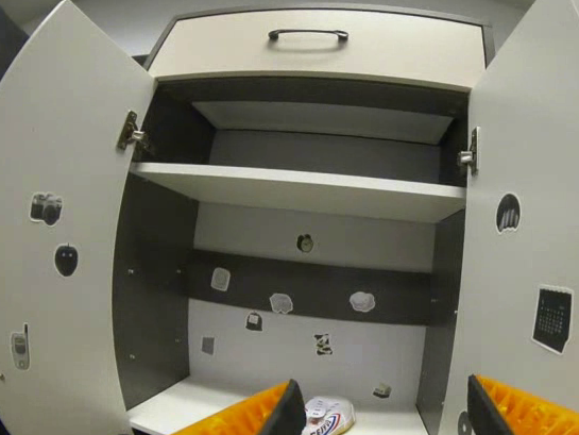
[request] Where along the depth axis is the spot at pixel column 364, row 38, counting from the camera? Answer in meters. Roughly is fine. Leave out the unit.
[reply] 0.41
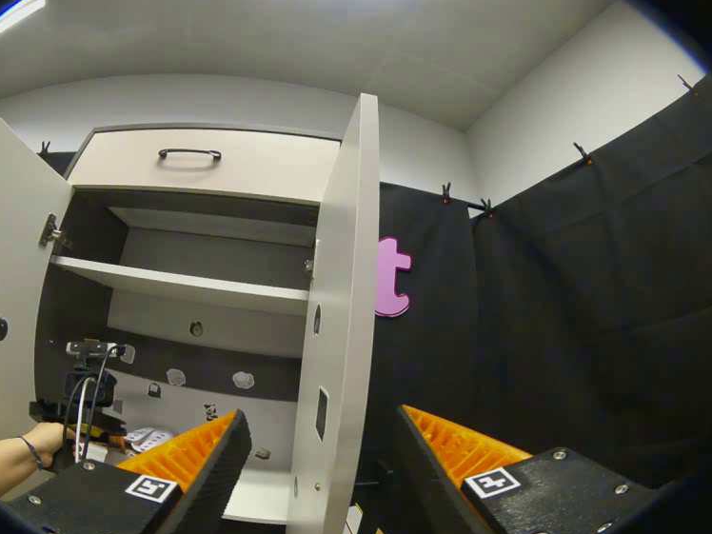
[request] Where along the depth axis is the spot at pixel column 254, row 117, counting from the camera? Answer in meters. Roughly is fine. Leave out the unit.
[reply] 1.45
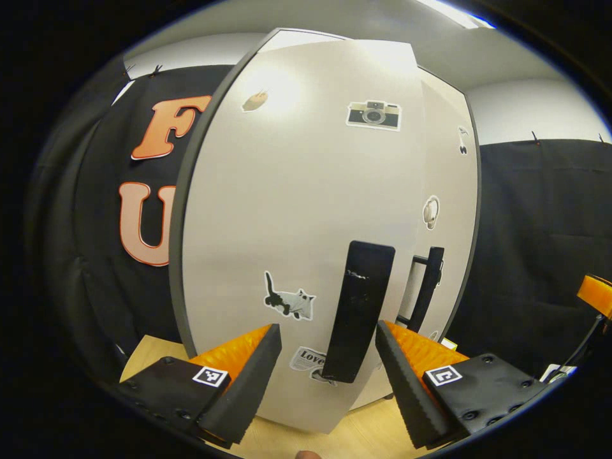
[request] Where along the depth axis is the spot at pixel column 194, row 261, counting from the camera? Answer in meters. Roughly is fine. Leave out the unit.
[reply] 0.18
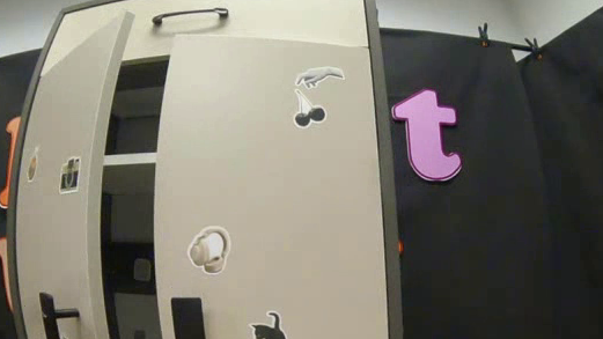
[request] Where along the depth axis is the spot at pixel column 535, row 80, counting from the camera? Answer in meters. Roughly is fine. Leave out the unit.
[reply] 0.88
